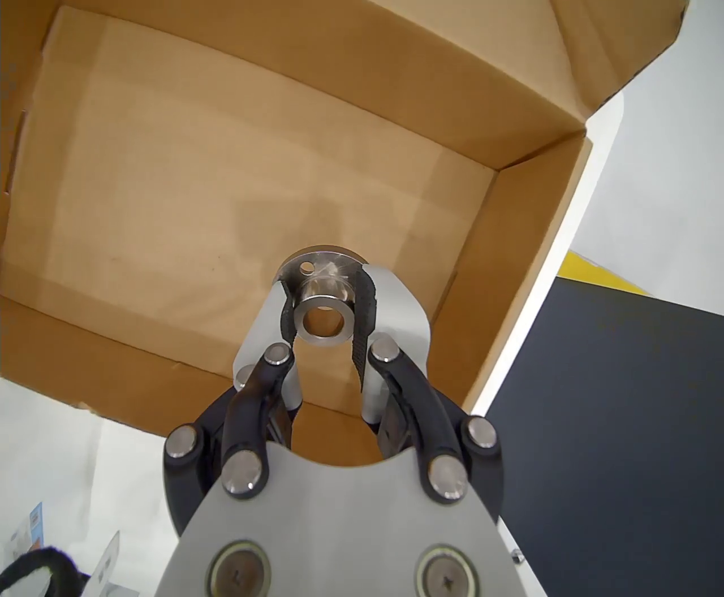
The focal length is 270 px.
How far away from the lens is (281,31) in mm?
124

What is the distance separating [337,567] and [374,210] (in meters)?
0.171

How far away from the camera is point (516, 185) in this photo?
157 millimetres

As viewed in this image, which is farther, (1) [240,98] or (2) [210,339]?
(2) [210,339]

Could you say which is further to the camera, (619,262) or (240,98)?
(619,262)

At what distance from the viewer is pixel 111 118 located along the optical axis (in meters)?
0.160

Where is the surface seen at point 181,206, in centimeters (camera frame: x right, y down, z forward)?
(-10.8, -5.4, 17.3)

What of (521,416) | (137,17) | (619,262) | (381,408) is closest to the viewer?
(381,408)

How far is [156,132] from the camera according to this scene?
163 mm

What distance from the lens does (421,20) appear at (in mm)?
104

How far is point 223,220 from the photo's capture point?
17.6 centimetres

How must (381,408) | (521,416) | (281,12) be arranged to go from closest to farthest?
(381,408) < (281,12) < (521,416)

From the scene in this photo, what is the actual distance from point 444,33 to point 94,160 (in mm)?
212

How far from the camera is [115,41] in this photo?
15.1cm

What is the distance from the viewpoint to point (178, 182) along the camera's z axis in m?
0.170

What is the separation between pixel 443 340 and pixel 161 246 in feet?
0.643

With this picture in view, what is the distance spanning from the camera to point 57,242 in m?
0.173

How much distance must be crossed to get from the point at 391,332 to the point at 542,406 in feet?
3.116

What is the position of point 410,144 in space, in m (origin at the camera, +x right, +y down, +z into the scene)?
(0.040, -0.096, 0.174)

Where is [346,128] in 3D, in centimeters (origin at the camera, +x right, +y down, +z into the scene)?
(-0.2, -10.3, 16.9)

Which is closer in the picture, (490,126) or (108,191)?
(490,126)

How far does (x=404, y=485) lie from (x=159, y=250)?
0.196m

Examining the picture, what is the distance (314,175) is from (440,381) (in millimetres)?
153
